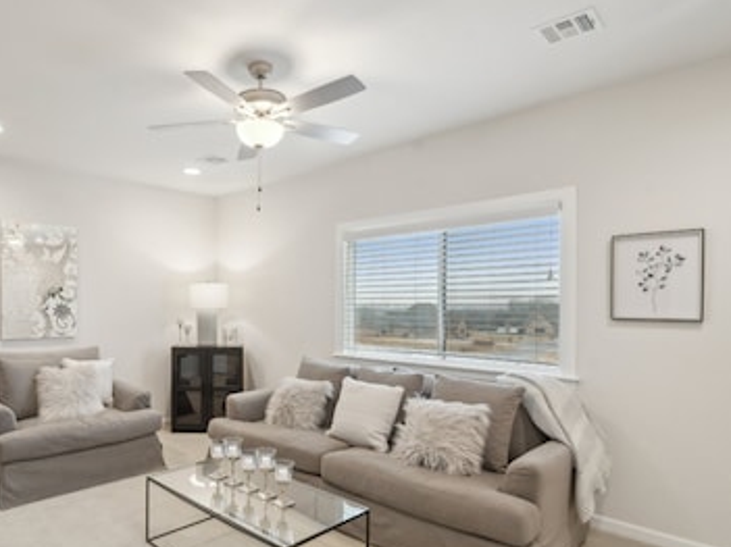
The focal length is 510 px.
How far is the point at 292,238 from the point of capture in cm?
503

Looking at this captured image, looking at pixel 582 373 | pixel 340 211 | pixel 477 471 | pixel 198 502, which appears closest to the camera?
pixel 198 502

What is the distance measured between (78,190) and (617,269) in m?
4.26

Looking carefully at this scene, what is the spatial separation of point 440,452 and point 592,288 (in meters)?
1.39

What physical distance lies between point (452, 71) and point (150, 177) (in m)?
3.02

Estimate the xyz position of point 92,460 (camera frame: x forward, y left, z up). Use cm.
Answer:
(325, 196, -135)

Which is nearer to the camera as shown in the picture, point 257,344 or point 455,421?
point 455,421

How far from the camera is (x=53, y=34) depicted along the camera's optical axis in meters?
2.24

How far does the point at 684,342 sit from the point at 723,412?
0.39m

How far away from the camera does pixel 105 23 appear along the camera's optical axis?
2.21m

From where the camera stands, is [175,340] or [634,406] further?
[175,340]

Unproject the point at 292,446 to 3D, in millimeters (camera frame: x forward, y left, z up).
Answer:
(3225, 491, -1128)

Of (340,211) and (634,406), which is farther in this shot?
(340,211)

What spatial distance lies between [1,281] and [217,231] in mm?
2429

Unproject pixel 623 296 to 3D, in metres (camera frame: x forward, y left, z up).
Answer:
(3.37, -1.40, -0.16)

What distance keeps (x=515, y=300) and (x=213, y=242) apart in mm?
3332

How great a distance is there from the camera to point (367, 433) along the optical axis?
326 cm

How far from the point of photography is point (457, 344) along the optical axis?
13.6 ft

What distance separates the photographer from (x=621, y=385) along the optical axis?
334 cm

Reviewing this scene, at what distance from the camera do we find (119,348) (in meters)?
4.65

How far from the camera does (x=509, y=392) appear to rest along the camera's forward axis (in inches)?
123

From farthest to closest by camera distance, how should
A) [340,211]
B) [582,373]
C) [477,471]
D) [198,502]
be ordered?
[340,211] → [582,373] → [477,471] → [198,502]

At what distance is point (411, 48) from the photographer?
2780 mm
